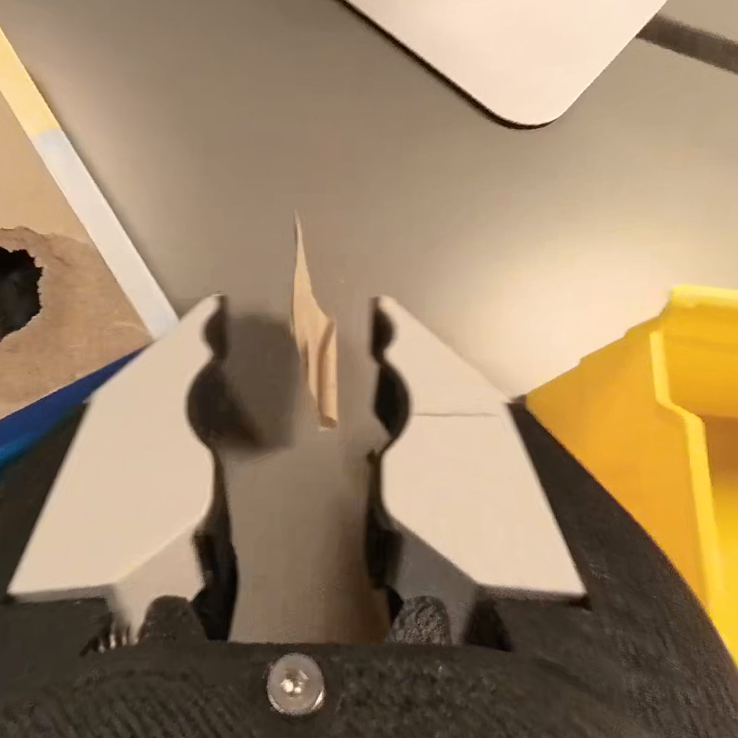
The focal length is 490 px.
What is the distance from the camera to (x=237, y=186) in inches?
9.16

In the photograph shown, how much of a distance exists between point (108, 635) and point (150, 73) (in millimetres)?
272

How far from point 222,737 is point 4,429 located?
14.6cm

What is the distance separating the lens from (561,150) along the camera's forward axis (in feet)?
0.903

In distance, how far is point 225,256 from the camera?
0.224 m

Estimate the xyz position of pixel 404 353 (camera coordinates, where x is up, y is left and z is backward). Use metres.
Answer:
(0.004, -0.007, -0.110)

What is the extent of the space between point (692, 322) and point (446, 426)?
101 millimetres

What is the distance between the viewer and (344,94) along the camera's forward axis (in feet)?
0.841

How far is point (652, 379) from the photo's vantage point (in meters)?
0.150

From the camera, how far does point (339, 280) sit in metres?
0.234

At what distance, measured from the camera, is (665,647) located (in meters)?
0.064

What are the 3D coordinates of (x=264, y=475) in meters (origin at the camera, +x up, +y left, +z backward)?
(-0.045, 0.047, -0.208)

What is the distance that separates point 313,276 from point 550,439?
0.531 feet

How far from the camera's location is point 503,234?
0.843 ft

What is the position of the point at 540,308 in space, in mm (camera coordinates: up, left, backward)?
(31, -80, -252)

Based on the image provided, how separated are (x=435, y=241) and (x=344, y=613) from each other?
0.572 ft

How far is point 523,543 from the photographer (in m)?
0.073
